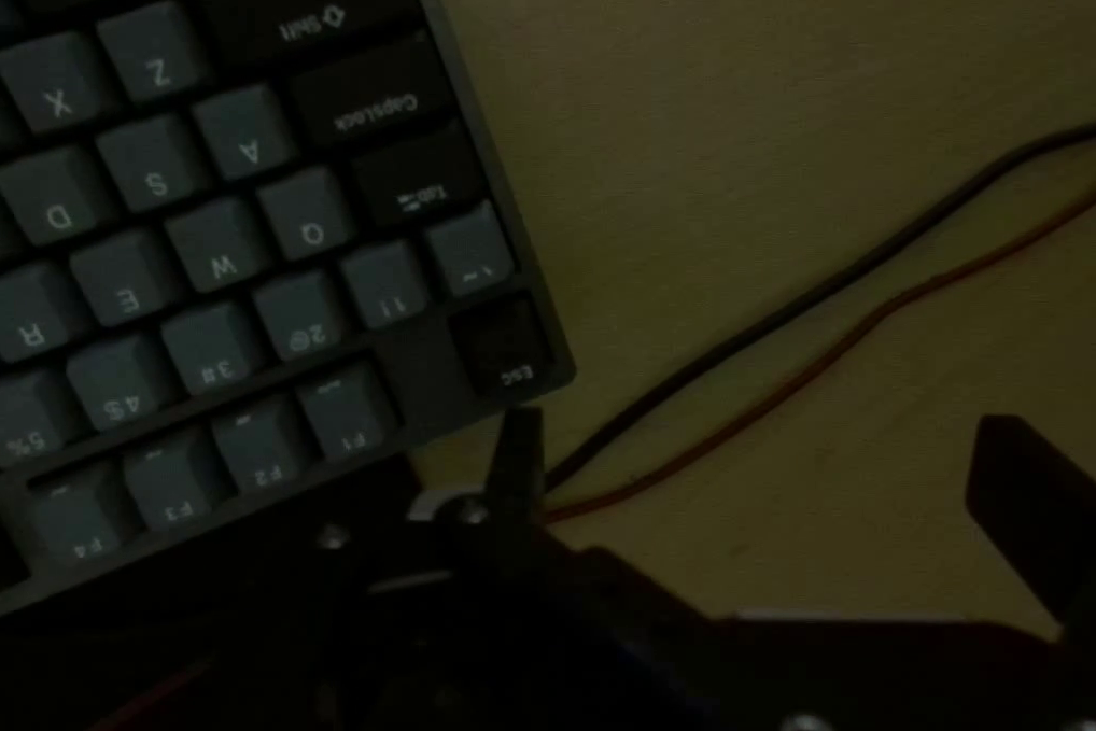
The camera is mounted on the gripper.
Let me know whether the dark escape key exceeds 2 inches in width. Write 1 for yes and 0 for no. 0
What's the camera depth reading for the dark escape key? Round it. 7 inches.
